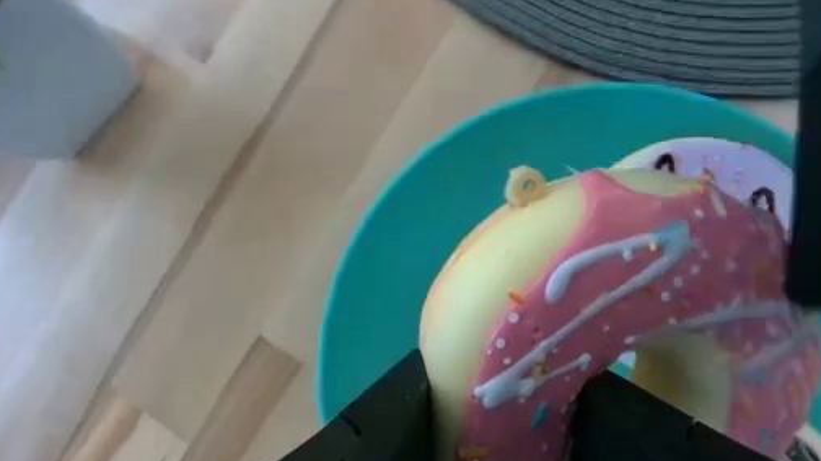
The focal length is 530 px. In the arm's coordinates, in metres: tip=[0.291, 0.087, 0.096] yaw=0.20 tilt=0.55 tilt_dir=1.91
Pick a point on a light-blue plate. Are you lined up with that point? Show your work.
Light-blue plate: at (574, 126)
Where the gripper would land: (506, 377)
Offset right in the image ≈ 0.027 m
Offset up in the image ≈ 0.092 m
Image right, in the arm's axes = (cos(yaw), sin(yaw)) = (cos(0.20), sin(0.20)) = (0.980, 0.199)
Image up, in the arm's axes = (-sin(yaw), cos(yaw)) = (-0.199, 0.980)
Move = offset right · image right + offset up · image up = 0.027 · (0.980, 0.199) + 0.092 · (-0.199, 0.980) = (0.008, 0.096) m
Target = tip + move = (0.291, 0.087) + (0.008, 0.096) = (0.299, 0.183) m
Length of the move = √(0.008² + 0.096²) = 0.096 m
Lined up (within 0.02 m)? 0.096 ≥ 0.02, so no
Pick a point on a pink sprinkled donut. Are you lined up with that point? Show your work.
Pink sprinkled donut: at (621, 261)
Where the gripper would land: (506, 377)
Offset right in the image ≈ 0.019 m
Offset up in the image ≈ 0.018 m
Image right, in the arm's axes = (cos(yaw), sin(yaw)) = (cos(0.20), sin(0.20)) = (0.980, 0.199)
Image up, in the arm's axes = (-sin(yaw), cos(yaw)) = (-0.199, 0.980)
Move = offset right · image right + offset up · image up = 0.019 · (0.980, 0.199) + 0.018 · (-0.199, 0.980) = (0.015, 0.021) m
Target = tip + move = (0.291, 0.087) + (0.015, 0.021) = (0.306, 0.108) m
Length of the move = √(0.015² + 0.021²) = 0.026 m
Lined up (within 0.02 m)? 0.026 ≥ 0.02, so no
